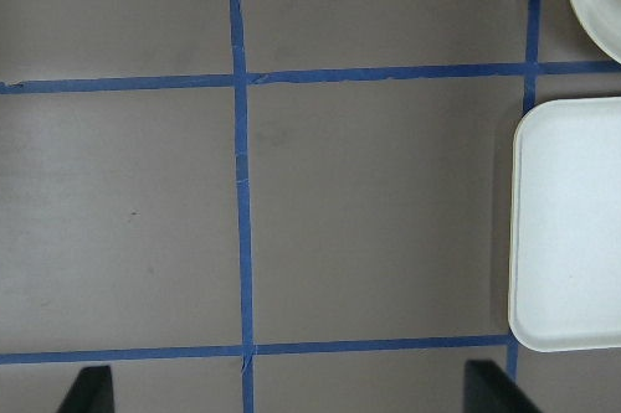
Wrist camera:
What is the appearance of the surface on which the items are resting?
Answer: A flat, greyish-brown surface
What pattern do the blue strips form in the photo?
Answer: A grid of crossing lines
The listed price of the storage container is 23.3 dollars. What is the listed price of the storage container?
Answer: The listed price of the storage container is 23.3 dollars.
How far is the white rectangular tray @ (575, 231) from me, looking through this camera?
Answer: I'd say 496 mm.
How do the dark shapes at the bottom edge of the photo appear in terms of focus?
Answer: Blurred and out of focus
